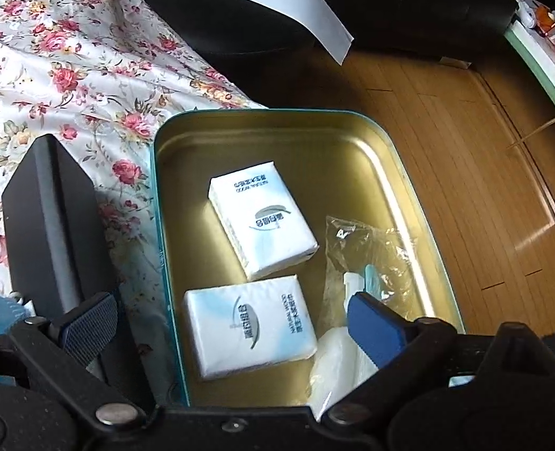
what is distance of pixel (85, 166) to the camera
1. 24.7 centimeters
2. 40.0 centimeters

1. 24.7 centimeters

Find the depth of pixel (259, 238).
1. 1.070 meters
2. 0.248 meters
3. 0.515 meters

2. 0.248 meters

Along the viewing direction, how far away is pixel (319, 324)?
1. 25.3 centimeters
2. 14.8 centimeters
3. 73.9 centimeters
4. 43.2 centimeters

1. 25.3 centimeters

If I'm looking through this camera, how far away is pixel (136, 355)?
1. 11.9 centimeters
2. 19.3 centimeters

2. 19.3 centimeters

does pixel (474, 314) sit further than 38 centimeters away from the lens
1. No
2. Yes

2. Yes

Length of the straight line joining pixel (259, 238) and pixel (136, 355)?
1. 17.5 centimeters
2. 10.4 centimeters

2. 10.4 centimeters

